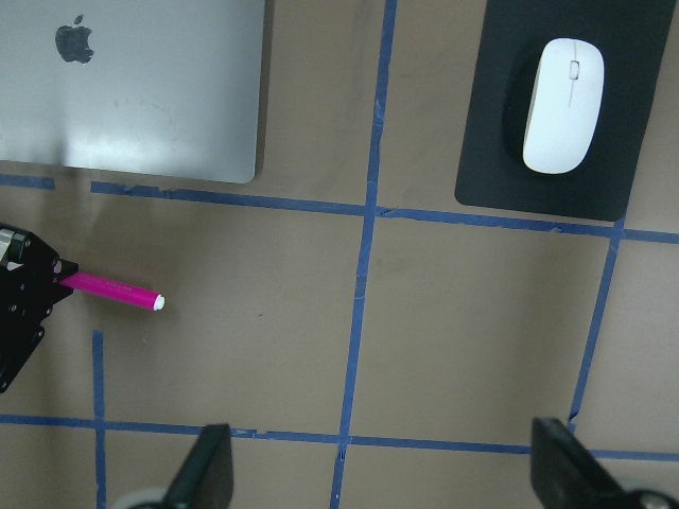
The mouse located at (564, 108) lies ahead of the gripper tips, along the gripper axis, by 27 cm.
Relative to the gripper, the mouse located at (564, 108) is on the right.
